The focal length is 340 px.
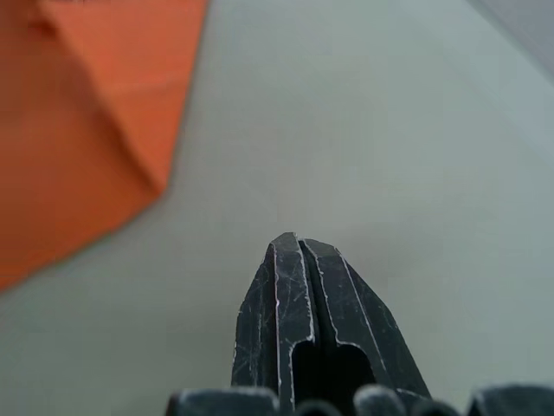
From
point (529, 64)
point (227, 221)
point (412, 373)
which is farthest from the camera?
point (529, 64)

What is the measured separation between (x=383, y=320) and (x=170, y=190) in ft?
0.264

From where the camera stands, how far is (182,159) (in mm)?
121

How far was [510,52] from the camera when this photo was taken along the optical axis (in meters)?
0.201

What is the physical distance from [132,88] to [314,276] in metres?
0.099

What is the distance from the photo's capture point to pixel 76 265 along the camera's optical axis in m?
0.099

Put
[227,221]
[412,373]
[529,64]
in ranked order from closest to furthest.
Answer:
[412,373]
[227,221]
[529,64]

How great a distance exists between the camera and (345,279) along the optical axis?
0.229 ft

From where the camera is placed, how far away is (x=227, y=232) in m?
0.113

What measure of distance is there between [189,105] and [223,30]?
4.5 centimetres

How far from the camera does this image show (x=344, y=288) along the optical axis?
0.068 metres

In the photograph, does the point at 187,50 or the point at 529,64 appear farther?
the point at 529,64

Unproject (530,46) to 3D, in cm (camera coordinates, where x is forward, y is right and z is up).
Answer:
(20.9, 15.7, 10.0)

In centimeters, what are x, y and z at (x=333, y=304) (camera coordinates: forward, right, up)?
(6.4, 1.1, -1.8)

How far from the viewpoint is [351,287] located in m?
0.068

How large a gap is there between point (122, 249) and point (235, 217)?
37mm

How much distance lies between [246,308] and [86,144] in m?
0.084

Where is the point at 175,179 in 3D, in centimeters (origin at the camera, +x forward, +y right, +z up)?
(11.7, -3.5, 0.9)

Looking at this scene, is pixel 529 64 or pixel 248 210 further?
pixel 529 64

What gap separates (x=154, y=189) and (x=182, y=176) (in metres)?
0.010

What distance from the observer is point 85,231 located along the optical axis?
0.339 ft

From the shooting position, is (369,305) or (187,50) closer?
(369,305)

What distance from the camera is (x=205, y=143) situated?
0.126m
